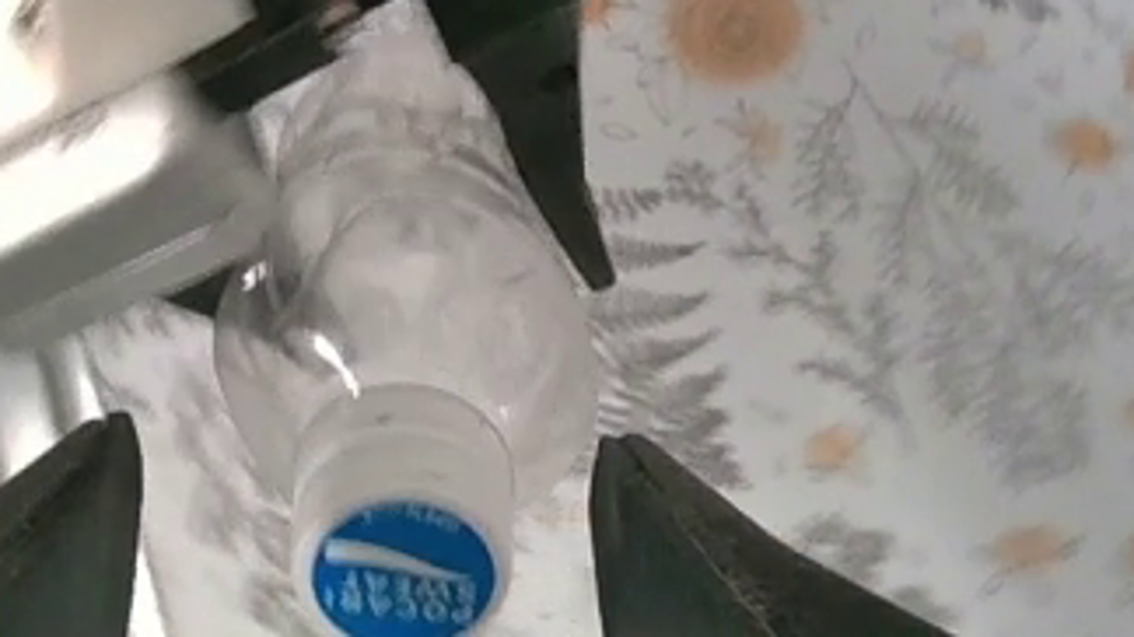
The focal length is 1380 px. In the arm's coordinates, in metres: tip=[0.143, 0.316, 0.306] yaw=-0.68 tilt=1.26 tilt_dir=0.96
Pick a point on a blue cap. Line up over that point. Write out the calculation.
Blue cap: at (404, 568)
Going straight down, the gripper lands at: (419, 524)
Offset right in the picture ≈ -0.003 m
Offset up in the picture ≈ -0.005 m
Picture right, in the arm's axes = (cos(yaw), sin(yaw)) = (cos(-0.68), sin(-0.68)) = (0.778, -0.629)
Picture up, in the arm's axes = (-sin(yaw), cos(yaw)) = (0.629, 0.778)
Move = offset right · picture right + offset up · picture up = -0.003 · (0.778, -0.629) + (-0.005) · (0.629, 0.778) = (-0.005, -0.002) m
New position = tip + move = (0.143, 0.316) + (-0.005, -0.002) = (0.138, 0.314) m
Length of the move = √((-0.005)² + (-0.002)²) = 0.005 m
Already lined up (within 0.02 m)? 0.005 < 0.02, so yes
